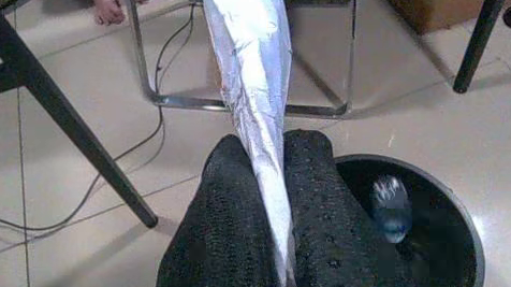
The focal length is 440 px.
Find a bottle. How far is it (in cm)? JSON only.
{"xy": [391, 207], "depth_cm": 57.6}
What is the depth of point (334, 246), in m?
0.06
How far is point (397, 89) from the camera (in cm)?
91.4
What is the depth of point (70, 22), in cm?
117.3
